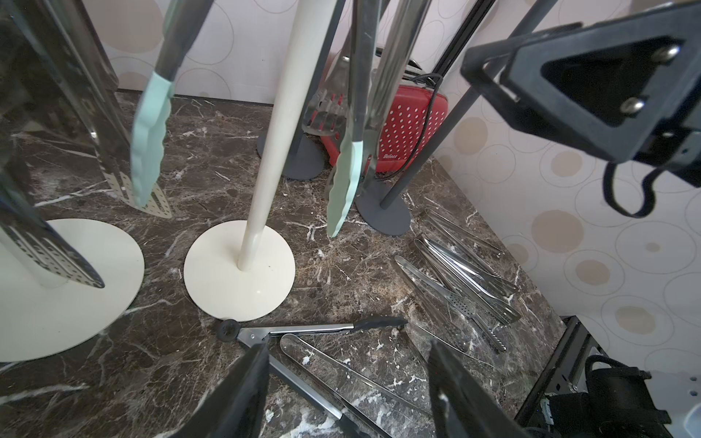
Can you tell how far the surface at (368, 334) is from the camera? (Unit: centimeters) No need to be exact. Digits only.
36

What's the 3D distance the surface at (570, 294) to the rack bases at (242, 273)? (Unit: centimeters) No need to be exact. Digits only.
77

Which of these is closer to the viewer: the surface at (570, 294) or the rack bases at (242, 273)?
rack bases at (242, 273)

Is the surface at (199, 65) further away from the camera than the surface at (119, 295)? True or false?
true

